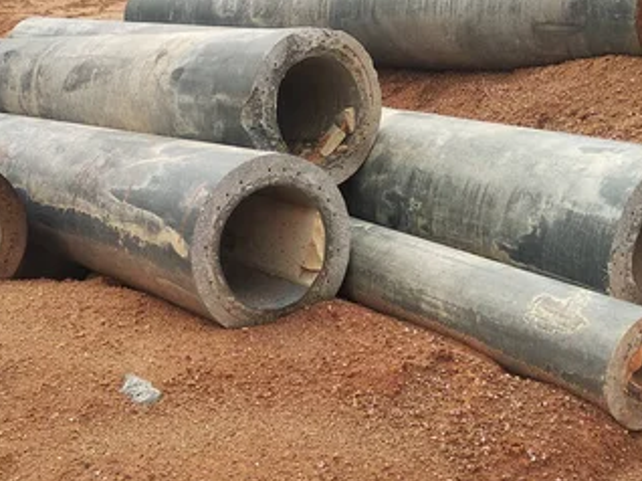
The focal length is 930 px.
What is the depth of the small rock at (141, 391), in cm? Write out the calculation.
Edges: (122, 381), (161, 398)
True size ≈ 17.9 cm
Size in pixels = √((161 - 122)² + (398 - 381)²) = 43 px
Depth = focal length × true size / size in pixels = 930 × 17.9 / 43 = 387.1 cm
